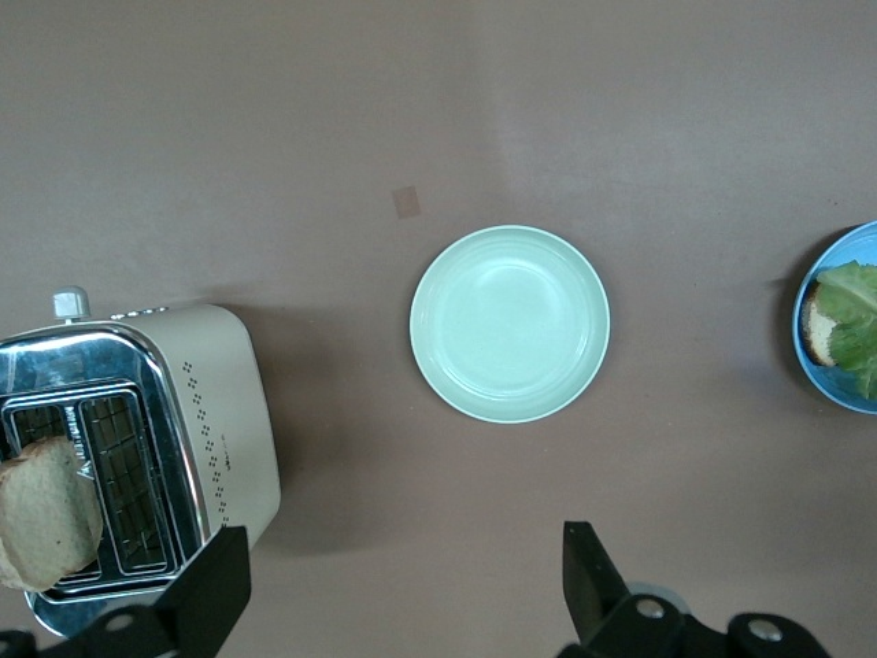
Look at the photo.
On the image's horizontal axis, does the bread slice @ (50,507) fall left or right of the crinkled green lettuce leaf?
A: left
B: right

A

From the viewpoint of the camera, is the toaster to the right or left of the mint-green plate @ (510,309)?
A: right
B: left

B

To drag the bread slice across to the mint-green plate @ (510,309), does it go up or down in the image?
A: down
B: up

B

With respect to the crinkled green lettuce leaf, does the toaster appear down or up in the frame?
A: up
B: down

B

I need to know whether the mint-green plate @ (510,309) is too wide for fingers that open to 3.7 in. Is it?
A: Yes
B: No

A

